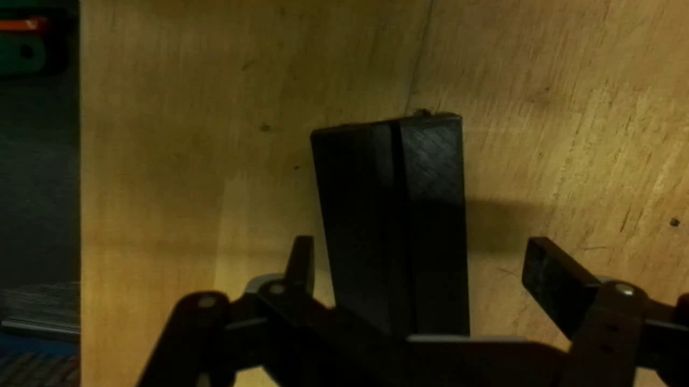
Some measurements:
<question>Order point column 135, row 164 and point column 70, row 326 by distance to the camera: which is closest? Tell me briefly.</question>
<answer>Point column 135, row 164 is nearer.</answer>
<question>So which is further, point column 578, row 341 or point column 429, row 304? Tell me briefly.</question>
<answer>Point column 429, row 304 lies farther out.</answer>
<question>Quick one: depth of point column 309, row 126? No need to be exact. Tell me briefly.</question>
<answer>The depth is 0.18 meters.</answer>
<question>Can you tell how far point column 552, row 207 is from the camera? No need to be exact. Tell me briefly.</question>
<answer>The camera is 0.19 meters from point column 552, row 207.</answer>
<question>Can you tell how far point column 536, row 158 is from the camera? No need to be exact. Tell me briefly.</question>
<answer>Somewhere near 0.18 meters.</answer>
